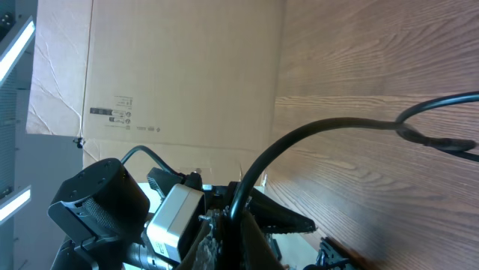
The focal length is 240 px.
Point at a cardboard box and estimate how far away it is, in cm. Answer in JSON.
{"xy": [178, 61], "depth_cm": 87.8}
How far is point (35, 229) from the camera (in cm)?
333.4
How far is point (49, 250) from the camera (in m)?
3.413
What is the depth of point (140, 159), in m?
0.878
